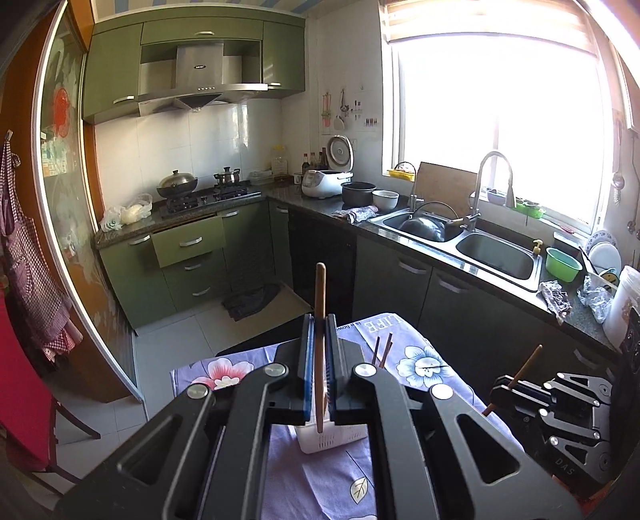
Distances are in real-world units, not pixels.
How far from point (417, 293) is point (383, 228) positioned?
0.324 metres

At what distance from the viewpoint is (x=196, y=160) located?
5.797 ft

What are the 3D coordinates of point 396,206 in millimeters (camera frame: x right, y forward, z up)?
(457, 1357, 325)

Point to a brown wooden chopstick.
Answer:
(319,304)

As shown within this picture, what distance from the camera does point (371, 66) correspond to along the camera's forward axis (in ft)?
4.102

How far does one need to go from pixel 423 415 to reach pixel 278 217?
1697 mm

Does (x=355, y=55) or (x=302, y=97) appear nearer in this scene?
(x=355, y=55)

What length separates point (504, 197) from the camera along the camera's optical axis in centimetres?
94.0

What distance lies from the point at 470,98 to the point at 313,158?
130.5 centimetres

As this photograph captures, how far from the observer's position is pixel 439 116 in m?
1.182

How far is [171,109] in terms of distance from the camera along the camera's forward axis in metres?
1.444

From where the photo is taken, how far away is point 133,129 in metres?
1.314

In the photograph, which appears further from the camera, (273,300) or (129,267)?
(273,300)

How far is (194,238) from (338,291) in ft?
3.115

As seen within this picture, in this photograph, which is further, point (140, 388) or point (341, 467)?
point (140, 388)

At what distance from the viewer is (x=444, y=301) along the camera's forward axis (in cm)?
83.6

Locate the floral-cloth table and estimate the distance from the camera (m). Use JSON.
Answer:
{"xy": [416, 360], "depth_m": 0.529}

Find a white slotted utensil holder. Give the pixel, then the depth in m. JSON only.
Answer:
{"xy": [332, 438], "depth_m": 0.318}

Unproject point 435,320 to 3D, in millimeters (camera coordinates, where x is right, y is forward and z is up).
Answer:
(474, 892, -235)

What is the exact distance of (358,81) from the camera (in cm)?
138.3
